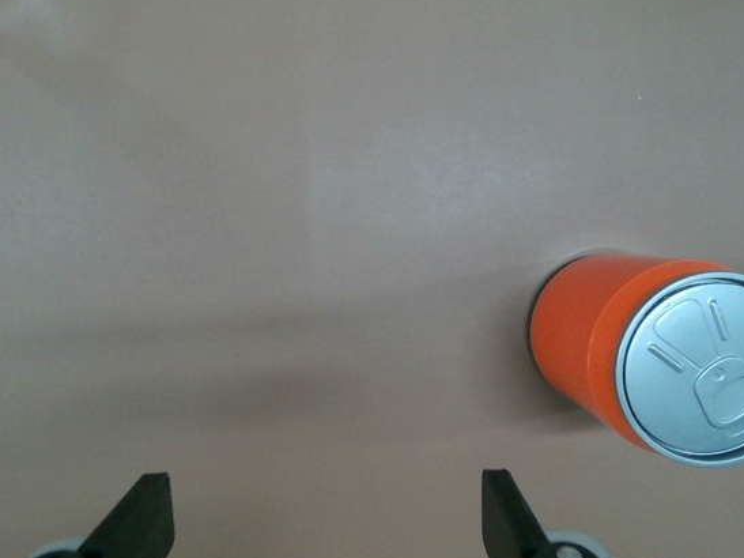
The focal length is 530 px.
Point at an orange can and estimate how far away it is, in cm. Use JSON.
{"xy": [675, 349], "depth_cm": 43.4}
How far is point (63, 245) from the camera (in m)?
0.63
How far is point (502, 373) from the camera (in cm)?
64.2
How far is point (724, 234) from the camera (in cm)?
62.2
